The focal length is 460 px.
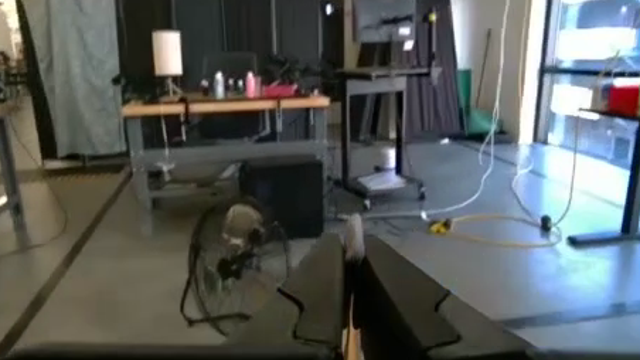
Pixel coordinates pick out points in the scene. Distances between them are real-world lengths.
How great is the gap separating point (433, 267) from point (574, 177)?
6.443 feet

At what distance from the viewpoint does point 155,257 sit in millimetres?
2504

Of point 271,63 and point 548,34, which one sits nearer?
point 271,63

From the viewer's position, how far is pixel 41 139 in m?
4.294

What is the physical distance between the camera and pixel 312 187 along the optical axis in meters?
2.688

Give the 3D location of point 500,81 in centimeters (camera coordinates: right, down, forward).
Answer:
(184.1, -100.7, 473.4)

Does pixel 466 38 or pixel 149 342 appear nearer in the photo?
pixel 149 342

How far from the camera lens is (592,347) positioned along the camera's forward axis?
5.804 feet

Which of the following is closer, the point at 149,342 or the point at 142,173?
the point at 149,342

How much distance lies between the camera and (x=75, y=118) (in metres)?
4.203

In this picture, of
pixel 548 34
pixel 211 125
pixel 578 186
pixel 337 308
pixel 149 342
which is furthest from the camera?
pixel 548 34

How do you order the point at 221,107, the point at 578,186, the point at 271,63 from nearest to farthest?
1. the point at 221,107
2. the point at 271,63
3. the point at 578,186

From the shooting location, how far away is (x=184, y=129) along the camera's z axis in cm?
265.6

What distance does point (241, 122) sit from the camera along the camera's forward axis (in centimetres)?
283.5

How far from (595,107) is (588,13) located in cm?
220.0

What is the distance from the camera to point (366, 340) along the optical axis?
0.088 m

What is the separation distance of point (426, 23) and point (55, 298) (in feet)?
8.875

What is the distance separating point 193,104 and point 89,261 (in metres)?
1.034

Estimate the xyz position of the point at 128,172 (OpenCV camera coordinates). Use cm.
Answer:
(-178.6, -7.2, 418.6)

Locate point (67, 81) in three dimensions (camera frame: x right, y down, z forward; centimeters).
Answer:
(-233.1, -90.6, 410.2)

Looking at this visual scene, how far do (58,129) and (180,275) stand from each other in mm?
2762

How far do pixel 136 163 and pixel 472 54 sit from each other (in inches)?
139.31

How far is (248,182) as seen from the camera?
2612mm
